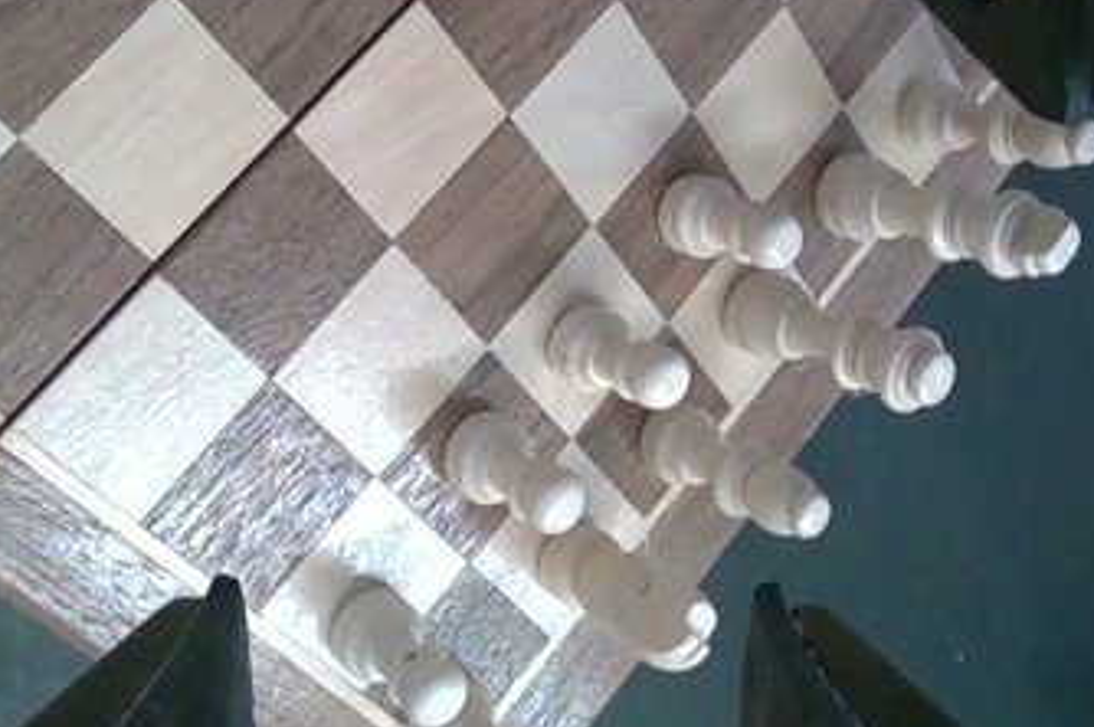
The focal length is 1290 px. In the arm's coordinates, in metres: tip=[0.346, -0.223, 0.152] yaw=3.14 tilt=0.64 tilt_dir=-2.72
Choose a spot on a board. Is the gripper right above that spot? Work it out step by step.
Board: pixel (149, 132)
Where the gripper would land: (67, 317)
Offset right in the picture ≈ 0.014 m
Offset up in the picture ≈ 0.027 m
Picture right, in the arm's axes = (cos(yaw), sin(yaw)) = (cos(3.14), sin(3.14)) = (-1.000, 0.002)
Picture up, in the arm's axes = (-sin(yaw), cos(yaw)) = (-0.002, -1.000)
Move = offset right × picture right + offset up × picture up = 0.014 × (-1.000, 0.002) + 0.027 × (-0.002, -1.000) = (-0.014, -0.027) m
New position = tip + move = (0.346, -0.223) + (-0.014, -0.027) = (0.332, -0.250) m
Distance to move = √((-0.014)² + (-0.027)²) = 0.030 m
Lined up (within 0.02 m)? 0.030 ≥ 0.02, so no
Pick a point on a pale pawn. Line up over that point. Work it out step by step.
Pale pawn: pixel (899, 365)
Where the gripper would land: (67, 317)
Offset right in the picture ≈ 0.135 m
Offset up in the picture ≈ -0.020 m
Picture right, in the arm's axes = (cos(yaw), sin(yaw)) = (cos(3.14), sin(3.14)) = (-1.000, 0.002)
Picture up, in the arm's axes = (-sin(yaw), cos(yaw)) = (-0.002, -1.000)
Move = offset right × picture right + offset up × picture up = 0.135 × (-1.000, 0.002) + (-0.020) × (-0.002, -1.000) = (-0.135, 0.020) m
New position = tip + move = (0.346, -0.223) + (-0.135, 0.020) = (0.211, -0.203) m
Distance to move = √((-0.135)² + 0.020²) = 0.136 m
Lined up before the move (within 0.02 m)? 0.136 ≥ 0.02, so no
